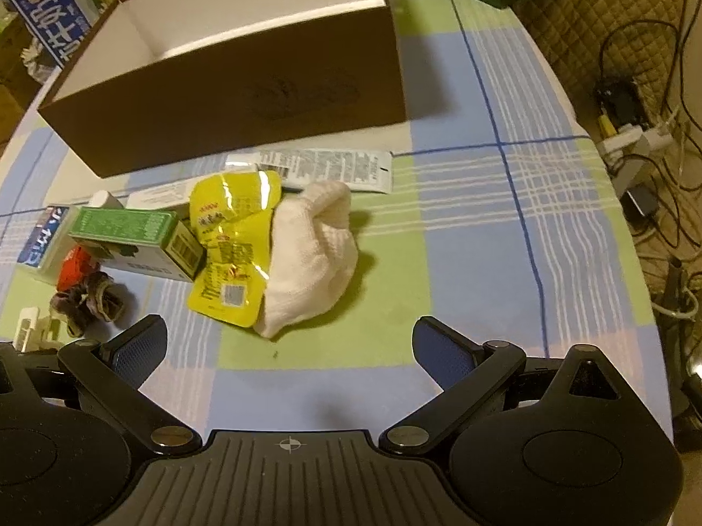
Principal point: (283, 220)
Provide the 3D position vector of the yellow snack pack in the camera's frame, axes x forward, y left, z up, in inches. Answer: 11.3, 1.7, 0.5
